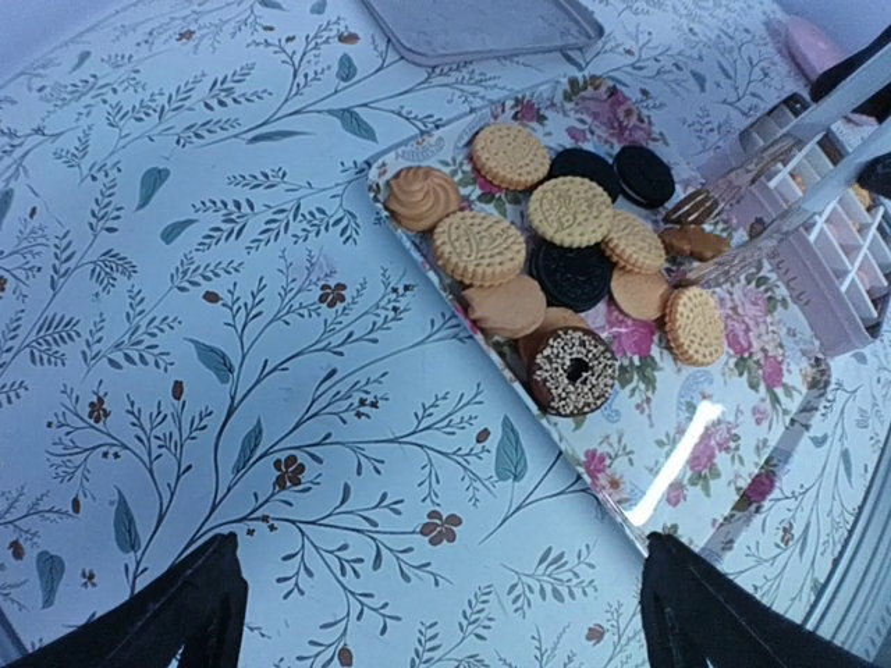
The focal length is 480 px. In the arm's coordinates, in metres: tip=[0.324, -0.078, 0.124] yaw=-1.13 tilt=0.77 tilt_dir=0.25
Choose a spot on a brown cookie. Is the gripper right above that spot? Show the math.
Brown cookie: pixel (508, 309)
Where the gripper would land: (396, 517)
Offset right in the image ≈ 0.050 m
Offset up in the image ≈ 0.097 m
Image right, in the arm's axes = (cos(yaw), sin(yaw)) = (cos(-1.13), sin(-1.13)) = (0.427, -0.904)
Image up, in the arm's axes = (-sin(yaw), cos(yaw)) = (0.904, 0.427)
Move = offset right × image right + offset up × image up = 0.050 × (0.427, -0.904) + 0.097 × (0.904, 0.427) = (0.109, -0.004) m
Goal = tip + move = (0.324, -0.078) + (0.109, -0.004) = (0.433, -0.082) m
Length of the move = √(0.109² + (-0.004)²) = 0.109 m
Lined up (within 0.02 m)? 0.109 ≥ 0.02, so no
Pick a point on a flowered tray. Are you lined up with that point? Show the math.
Flowered tray: pixel (673, 455)
Where the gripper would land: (396, 517)
Offset right in the image ≈ 0.153 m
Offset up in the image ≈ 0.024 m
Image right, in the arm's axes = (cos(yaw), sin(yaw)) = (cos(-1.13), sin(-1.13)) = (0.427, -0.904)
Image up, in the arm's axes = (-sin(yaw), cos(yaw)) = (0.904, 0.427)
Move = offset right × image right + offset up × image up = 0.153 × (0.427, -0.904) + 0.024 × (0.904, 0.427) = (0.087, -0.128) m
Goal = tip + move = (0.324, -0.078) + (0.087, -0.128) = (0.411, -0.206) m
Length of the move = √(0.087² + (-0.128)²) = 0.155 m
Lined up (within 0.02 m)? 0.155 ≥ 0.02, so no
